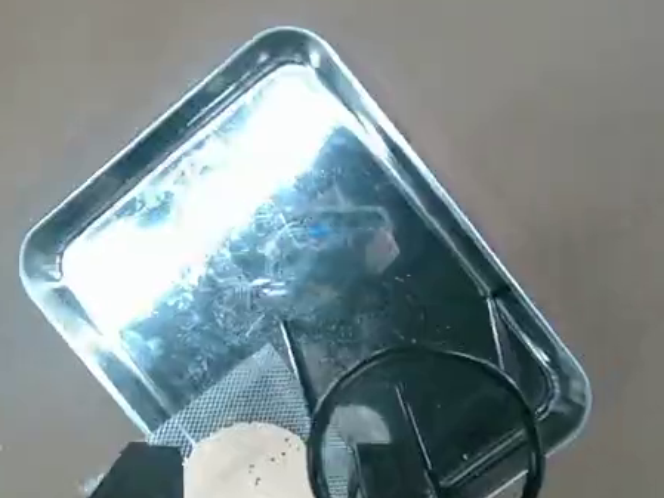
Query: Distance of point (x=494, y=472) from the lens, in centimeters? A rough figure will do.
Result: Close to 31 centimetres.
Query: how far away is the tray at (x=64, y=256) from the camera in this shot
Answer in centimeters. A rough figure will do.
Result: Somewhere near 31 centimetres.
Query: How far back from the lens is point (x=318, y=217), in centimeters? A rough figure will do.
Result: The depth is 31 centimetres.
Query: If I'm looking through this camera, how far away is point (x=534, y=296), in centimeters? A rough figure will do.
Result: Depth: 31 centimetres.
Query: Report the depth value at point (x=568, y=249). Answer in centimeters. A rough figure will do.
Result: The depth is 31 centimetres.
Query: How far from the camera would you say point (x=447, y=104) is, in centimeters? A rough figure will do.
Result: 31 centimetres, roughly.
